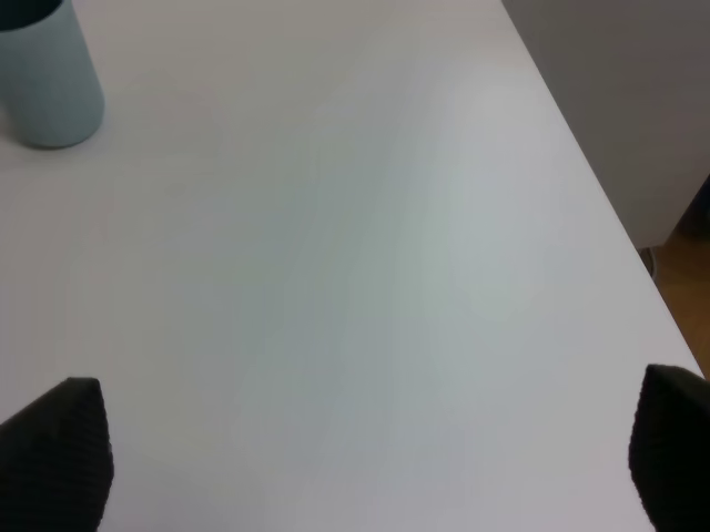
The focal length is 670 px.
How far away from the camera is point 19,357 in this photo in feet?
1.20

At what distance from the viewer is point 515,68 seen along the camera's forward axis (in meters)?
0.57

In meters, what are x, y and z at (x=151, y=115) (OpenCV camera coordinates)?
(-0.149, -0.109, 0.493)

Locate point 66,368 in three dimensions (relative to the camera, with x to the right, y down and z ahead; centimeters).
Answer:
(-15.5, 5.5, 36.4)

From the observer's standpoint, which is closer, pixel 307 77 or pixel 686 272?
pixel 307 77

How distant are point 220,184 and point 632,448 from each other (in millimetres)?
384

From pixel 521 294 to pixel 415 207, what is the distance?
93 millimetres

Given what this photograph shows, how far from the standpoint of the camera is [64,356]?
369mm

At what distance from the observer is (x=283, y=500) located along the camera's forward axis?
1.085 ft

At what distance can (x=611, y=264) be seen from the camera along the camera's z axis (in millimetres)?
444

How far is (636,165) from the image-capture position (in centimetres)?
98.8

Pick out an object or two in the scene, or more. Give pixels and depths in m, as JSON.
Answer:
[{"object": "teal cup", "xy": [44, 78], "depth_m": 0.416}]

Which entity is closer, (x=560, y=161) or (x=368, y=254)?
(x=368, y=254)

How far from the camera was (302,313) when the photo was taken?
399 millimetres

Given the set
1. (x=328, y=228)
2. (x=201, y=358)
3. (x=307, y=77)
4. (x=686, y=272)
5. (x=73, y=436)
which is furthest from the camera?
(x=686, y=272)

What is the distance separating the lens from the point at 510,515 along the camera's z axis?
1.103 ft

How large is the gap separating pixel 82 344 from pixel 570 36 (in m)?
0.62

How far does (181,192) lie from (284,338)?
133 mm
